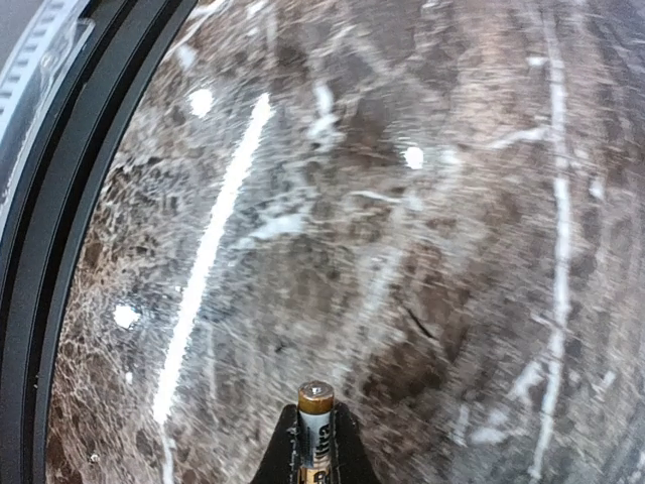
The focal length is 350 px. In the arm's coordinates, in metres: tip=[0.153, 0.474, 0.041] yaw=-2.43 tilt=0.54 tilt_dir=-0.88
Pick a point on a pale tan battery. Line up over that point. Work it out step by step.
Pale tan battery: at (314, 393)
Going straight down, the gripper lands at: (314, 418)
Error right in the picture: about 0.000 m
Error up in the picture: about 0.012 m
Picture right, in the arm's axes = (cos(yaw), sin(yaw)) = (cos(-2.43), sin(-2.43)) = (-0.757, -0.653)
Picture up, in the arm's axes = (-sin(yaw), cos(yaw)) = (0.653, -0.757)
Move = error right * picture right + error up * picture up = 0.000 * (-0.757, -0.653) + 0.012 * (0.653, -0.757) = (0.008, -0.009) m
New position = tip + move = (0.153, 0.474) + (0.008, -0.009) = (0.161, 0.465) m
Length of the move = sqrt(0.008^2 + (-0.009)^2) = 0.012 m
Already lined up (within 0.02 m)? 0.012 < 0.02, so yes
